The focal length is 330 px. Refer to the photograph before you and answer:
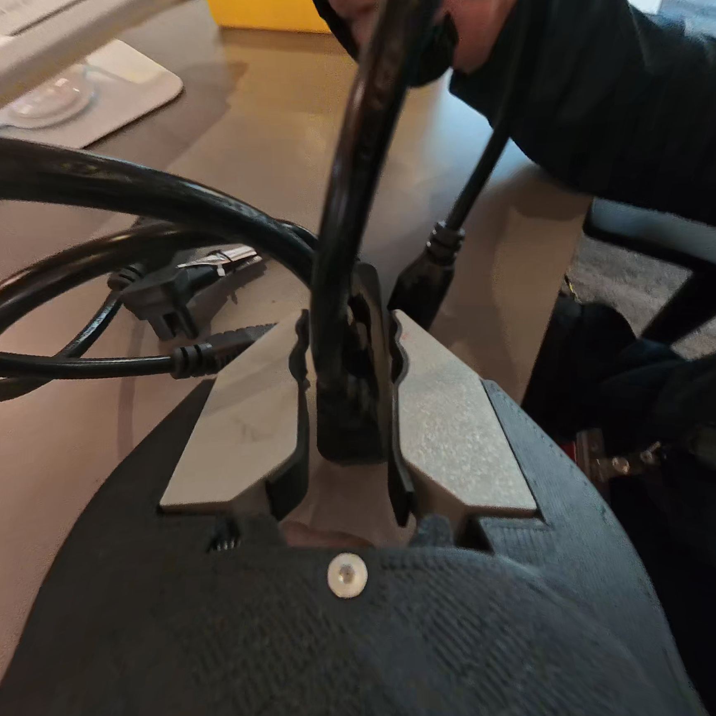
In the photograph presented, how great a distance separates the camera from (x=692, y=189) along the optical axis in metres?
0.24

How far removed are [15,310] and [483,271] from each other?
24.3 cm

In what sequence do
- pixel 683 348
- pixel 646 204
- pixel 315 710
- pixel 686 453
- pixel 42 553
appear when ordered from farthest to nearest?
pixel 683 348, pixel 646 204, pixel 686 453, pixel 42 553, pixel 315 710

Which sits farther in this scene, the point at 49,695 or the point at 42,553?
the point at 42,553

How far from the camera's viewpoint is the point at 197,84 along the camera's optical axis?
1.100ft

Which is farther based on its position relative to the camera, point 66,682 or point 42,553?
point 42,553

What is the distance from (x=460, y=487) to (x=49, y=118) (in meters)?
0.47

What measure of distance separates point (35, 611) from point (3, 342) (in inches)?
10.25

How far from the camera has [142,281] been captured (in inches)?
7.61

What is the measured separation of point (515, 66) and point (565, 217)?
0.17 meters

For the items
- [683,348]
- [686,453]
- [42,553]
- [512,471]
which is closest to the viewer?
[512,471]

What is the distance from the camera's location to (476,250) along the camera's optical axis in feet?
0.81

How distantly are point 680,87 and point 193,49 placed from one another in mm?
460

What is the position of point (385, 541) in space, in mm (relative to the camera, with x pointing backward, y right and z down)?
(-175, 13, 92)

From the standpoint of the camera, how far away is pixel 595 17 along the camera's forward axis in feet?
0.62

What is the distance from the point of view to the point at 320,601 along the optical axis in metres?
0.05

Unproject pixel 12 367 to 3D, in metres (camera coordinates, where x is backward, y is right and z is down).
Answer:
(-0.108, -0.115, 0.003)

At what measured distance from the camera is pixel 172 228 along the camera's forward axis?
0.297 ft

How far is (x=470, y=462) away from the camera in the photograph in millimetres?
73

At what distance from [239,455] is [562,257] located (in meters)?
0.26

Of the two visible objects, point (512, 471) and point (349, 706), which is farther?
point (512, 471)

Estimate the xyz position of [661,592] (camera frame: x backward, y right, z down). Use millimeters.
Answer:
(-216, 185, 142)

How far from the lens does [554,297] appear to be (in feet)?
0.76
